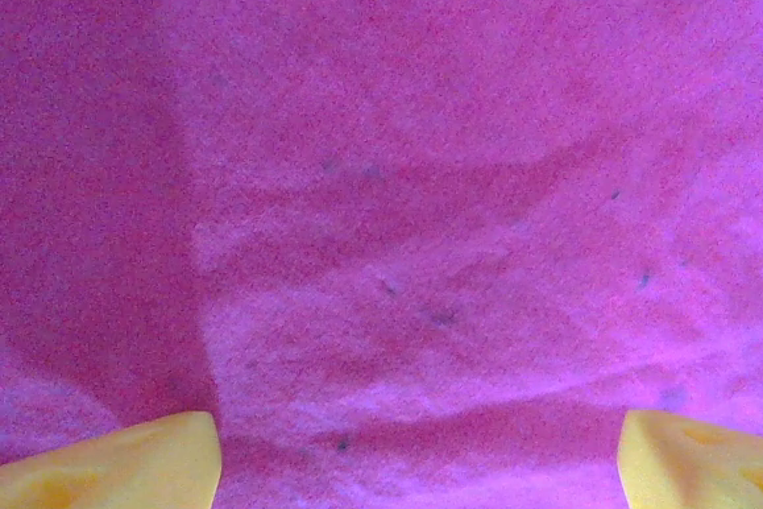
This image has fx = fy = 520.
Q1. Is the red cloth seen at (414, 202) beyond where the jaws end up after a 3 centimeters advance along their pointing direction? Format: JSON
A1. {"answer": false}

